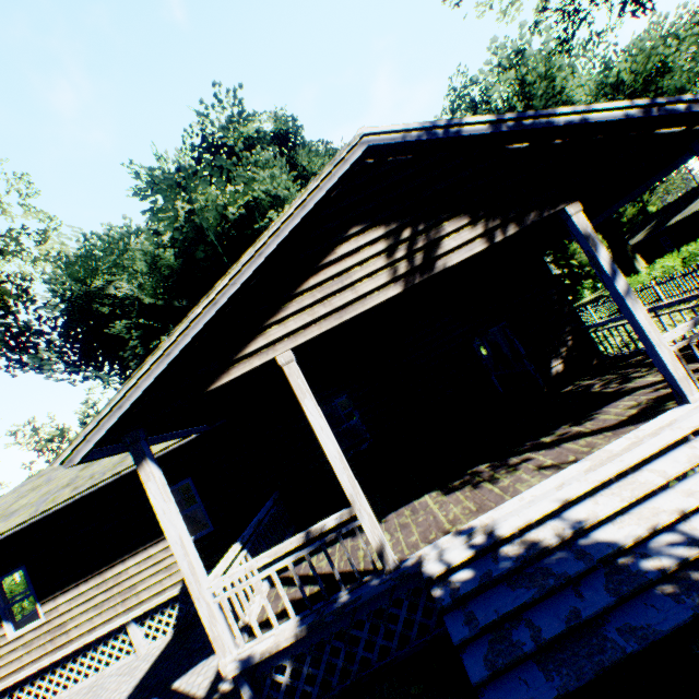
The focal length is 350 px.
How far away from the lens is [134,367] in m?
17.8

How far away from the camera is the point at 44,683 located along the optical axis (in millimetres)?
9305

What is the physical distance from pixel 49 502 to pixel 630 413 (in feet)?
42.9

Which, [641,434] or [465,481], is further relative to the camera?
[465,481]

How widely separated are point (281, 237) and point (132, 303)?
19.1 metres

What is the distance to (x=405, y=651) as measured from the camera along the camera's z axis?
4750mm

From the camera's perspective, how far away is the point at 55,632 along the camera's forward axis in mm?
9367

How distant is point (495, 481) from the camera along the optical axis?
6.08 meters

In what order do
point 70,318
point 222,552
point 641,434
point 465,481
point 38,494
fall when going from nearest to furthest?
point 641,434, point 465,481, point 222,552, point 38,494, point 70,318

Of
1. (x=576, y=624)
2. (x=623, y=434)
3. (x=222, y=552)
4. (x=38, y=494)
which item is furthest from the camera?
(x=38, y=494)

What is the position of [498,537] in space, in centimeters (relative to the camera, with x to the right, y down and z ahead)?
(193, 243, 452)

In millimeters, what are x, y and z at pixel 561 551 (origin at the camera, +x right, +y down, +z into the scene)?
(2619, 2484, 4309)

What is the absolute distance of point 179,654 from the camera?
8172 mm

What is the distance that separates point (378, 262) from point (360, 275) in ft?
1.11

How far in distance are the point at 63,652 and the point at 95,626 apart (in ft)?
3.01

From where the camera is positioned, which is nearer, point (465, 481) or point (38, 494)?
point (465, 481)

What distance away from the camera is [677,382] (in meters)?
5.10

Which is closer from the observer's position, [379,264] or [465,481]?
[379,264]

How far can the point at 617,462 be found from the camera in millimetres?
4762

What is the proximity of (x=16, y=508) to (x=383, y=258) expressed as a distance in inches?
504

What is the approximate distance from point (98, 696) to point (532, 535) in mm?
10740

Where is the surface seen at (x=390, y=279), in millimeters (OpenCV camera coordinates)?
(625, -1075, 5332)

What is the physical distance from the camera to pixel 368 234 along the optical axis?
213 inches
